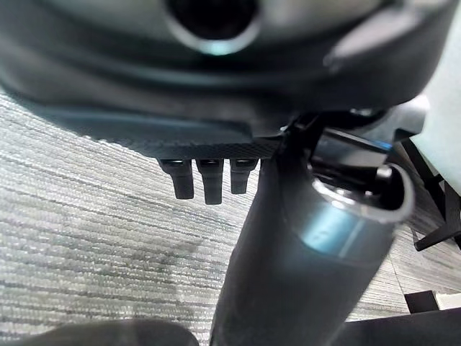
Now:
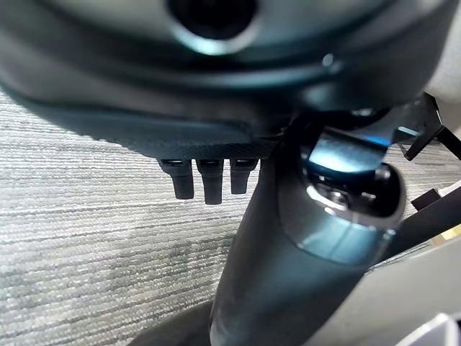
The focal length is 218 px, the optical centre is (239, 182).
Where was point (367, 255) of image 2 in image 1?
on the gripper
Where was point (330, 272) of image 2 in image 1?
on the gripper
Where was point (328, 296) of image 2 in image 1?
on the gripper
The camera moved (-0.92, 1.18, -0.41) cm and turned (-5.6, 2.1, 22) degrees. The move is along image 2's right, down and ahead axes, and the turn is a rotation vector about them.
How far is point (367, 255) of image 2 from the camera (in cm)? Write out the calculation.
Match in image 1: it moves with the camera, so can't triangulate
Depth by eye: about 5.4 cm
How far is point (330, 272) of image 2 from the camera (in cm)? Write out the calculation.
Match in image 1: it moves with the camera, so can't triangulate
Depth by eye: about 5.8 cm
